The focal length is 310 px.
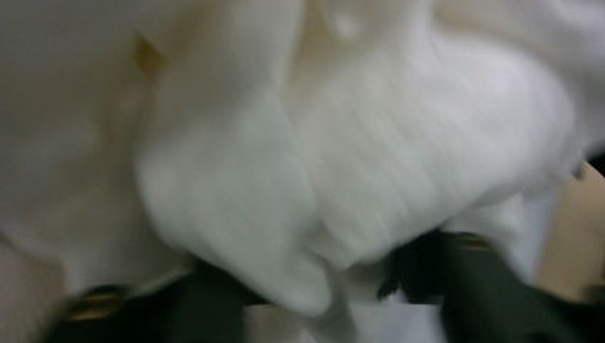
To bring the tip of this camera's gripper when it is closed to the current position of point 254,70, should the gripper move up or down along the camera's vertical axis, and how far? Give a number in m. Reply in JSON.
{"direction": "up", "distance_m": 0.032}

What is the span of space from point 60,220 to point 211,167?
5.9 cm

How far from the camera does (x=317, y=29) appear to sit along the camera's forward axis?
8.4 cm

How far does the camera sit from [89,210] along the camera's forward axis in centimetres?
9.7

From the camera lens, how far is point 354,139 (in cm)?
7.8

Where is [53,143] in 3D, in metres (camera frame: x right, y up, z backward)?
(-0.074, 0.008, -0.091)

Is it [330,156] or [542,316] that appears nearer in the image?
[542,316]

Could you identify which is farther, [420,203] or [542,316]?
[420,203]

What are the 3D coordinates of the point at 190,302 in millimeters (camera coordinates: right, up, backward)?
(-23, -26, -63)

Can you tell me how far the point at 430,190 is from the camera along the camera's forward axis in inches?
3.11

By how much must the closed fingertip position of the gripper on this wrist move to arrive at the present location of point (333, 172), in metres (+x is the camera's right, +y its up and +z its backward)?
(-0.002, 0.007, 0.036)

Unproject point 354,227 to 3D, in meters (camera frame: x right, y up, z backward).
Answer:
(0.013, -0.014, -0.077)

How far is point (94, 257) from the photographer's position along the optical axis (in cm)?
9.9

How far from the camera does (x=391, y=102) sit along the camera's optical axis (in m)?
0.08

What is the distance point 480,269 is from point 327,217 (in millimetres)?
35

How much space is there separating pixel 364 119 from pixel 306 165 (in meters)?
0.02

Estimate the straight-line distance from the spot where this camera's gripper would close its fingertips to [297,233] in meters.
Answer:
0.04

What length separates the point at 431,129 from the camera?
0.08 meters

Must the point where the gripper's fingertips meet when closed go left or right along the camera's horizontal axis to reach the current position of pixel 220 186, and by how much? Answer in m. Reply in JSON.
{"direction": "left", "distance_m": 0.030}

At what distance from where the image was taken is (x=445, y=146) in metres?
0.08

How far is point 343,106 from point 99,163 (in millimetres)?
76

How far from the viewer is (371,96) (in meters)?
0.08

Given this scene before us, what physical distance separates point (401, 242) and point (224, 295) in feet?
0.15

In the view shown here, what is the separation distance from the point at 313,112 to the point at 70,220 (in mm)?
84

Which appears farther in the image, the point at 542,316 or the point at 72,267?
the point at 72,267
